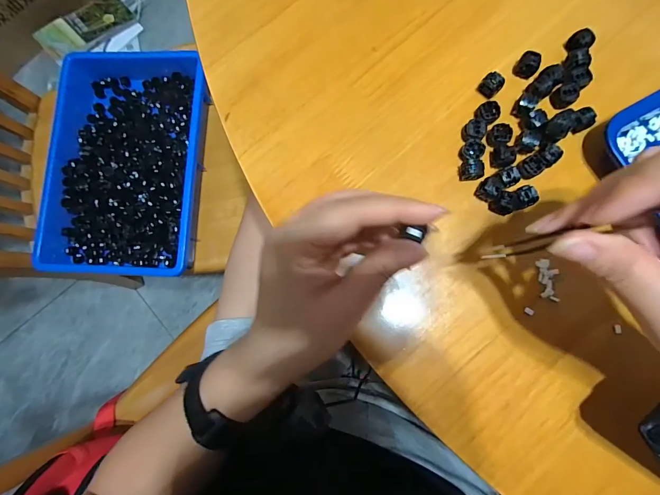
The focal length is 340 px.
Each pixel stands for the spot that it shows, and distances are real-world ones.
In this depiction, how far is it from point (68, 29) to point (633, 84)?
133.4 centimetres

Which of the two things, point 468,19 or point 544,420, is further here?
point 468,19

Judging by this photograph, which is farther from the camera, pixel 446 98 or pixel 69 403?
pixel 69 403

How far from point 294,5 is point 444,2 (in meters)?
0.12

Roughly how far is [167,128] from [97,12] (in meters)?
0.77

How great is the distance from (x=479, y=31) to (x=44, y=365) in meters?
1.23

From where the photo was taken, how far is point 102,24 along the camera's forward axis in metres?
1.03

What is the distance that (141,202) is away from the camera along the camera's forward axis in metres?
0.55

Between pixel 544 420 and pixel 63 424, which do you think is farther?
pixel 63 424

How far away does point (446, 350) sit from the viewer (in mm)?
248

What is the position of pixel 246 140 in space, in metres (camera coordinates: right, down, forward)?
(-0.066, -0.083, 0.270)

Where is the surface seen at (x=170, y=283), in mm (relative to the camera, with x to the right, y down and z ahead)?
(-456, 102, 987)

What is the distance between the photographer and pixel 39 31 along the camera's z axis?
3.300 ft

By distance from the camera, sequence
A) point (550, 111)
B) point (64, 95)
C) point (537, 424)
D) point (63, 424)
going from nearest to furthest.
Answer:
point (537, 424)
point (550, 111)
point (64, 95)
point (63, 424)

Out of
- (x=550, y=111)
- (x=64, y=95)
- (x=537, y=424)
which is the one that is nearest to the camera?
(x=537, y=424)

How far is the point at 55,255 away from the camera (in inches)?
21.82

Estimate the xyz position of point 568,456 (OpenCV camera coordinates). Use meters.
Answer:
(0.164, 0.144, 0.237)

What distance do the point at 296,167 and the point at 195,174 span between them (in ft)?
1.14

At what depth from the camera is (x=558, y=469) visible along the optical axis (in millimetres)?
236

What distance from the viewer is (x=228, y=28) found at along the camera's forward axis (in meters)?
0.28

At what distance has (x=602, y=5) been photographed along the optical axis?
0.28 m

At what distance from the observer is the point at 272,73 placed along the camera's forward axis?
278mm

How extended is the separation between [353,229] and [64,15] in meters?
1.33
